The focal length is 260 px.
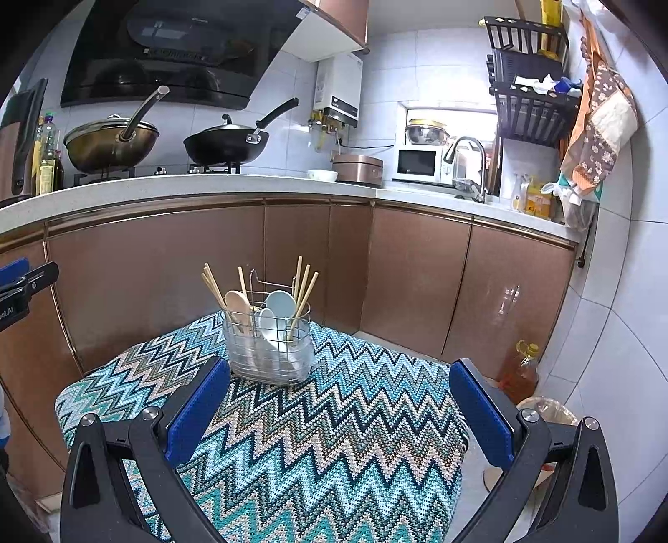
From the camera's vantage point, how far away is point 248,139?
0.70 metres

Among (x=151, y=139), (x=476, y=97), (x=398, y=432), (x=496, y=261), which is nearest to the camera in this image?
(x=398, y=432)

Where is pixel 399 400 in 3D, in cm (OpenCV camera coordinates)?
(9.8, 19.0, 38.3)

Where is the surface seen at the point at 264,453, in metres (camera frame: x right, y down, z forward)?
(-0.096, 0.215, 0.267)

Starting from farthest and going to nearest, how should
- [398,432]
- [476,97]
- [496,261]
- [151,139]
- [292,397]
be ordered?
[476,97], [496,261], [151,139], [292,397], [398,432]

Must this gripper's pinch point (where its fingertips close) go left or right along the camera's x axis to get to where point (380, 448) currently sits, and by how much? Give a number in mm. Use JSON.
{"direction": "right", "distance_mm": 53}

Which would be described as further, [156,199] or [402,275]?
[402,275]

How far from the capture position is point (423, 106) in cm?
134.1

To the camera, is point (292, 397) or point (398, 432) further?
point (292, 397)

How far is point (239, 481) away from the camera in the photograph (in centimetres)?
21.8

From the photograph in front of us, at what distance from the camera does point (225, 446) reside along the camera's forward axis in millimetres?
263

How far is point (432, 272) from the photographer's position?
1.04m

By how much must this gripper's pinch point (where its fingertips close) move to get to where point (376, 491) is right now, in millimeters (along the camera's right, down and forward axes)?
(41, 202, 95)

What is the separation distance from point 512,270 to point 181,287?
3.558ft

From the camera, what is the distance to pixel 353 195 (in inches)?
38.16

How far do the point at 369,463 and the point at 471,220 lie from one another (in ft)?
3.03

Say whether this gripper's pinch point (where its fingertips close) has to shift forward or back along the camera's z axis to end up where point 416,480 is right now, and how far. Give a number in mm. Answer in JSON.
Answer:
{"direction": "forward", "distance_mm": 105}

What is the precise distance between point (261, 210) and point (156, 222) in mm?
295

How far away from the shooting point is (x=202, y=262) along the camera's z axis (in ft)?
1.81

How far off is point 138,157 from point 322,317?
899 millimetres

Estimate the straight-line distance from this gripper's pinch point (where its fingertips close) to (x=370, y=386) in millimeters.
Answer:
320

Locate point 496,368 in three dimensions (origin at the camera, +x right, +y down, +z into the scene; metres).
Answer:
(0.691, 0.372, 0.941)

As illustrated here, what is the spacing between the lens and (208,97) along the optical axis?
2.603 ft

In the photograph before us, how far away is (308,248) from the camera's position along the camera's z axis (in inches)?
33.89

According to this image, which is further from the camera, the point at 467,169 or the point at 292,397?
the point at 467,169

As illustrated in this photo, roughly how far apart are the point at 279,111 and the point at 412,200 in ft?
2.11

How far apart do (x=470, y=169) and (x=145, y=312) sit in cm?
161.1
